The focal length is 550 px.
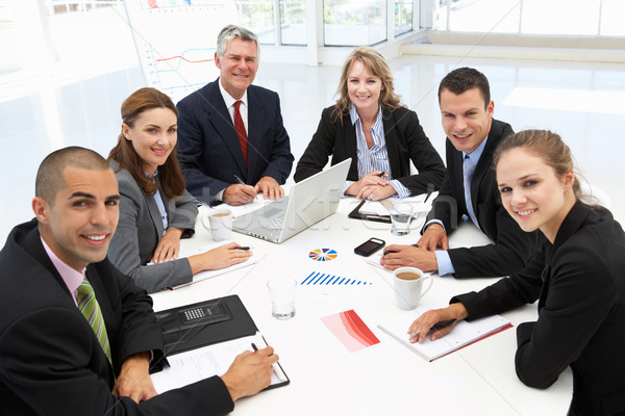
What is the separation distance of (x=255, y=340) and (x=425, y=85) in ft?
24.5

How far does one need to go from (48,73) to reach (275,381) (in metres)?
9.63

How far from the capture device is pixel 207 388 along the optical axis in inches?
54.0

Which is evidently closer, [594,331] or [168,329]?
[594,331]

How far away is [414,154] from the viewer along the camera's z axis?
3.21 m

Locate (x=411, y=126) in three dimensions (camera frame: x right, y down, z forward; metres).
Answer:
(0.58, -0.48, 3.19)

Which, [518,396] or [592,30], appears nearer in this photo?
[518,396]

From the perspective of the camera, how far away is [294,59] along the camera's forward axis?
10.4 metres

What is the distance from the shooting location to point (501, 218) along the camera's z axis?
213 cm

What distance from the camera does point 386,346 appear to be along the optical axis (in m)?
1.61

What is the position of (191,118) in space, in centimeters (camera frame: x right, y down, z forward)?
(-71, -53, 320)

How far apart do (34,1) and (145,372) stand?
9.50 m

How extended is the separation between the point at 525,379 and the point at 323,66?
363 inches

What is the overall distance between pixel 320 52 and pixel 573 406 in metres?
9.27

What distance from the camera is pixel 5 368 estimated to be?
1161mm

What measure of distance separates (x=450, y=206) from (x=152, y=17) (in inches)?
113

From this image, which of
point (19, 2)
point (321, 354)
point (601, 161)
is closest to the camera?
point (321, 354)

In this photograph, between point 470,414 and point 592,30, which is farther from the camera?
point 592,30

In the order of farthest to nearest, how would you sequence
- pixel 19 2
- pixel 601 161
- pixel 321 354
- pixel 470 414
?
pixel 19 2 > pixel 601 161 > pixel 321 354 > pixel 470 414

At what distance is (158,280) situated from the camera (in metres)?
1.96

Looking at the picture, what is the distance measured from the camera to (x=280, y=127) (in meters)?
3.50

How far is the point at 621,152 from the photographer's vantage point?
5418 millimetres

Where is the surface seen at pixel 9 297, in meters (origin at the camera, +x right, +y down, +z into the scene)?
(-0.66, 0.20, 1.19)
